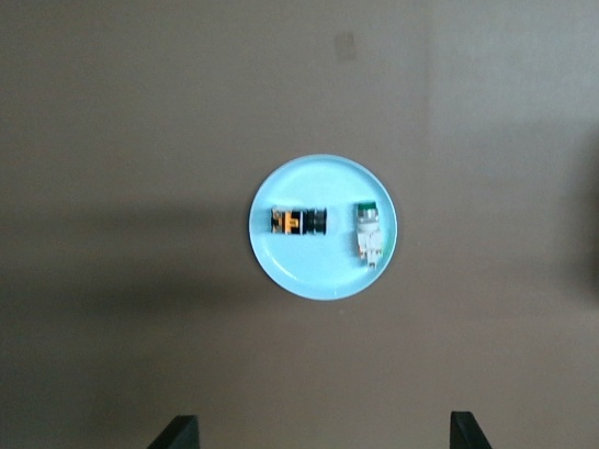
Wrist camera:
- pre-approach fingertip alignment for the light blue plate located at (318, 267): left 3.8 centimeters, up 1.9 centimeters
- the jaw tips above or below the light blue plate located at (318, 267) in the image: below
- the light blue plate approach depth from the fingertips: 40.3 centimeters
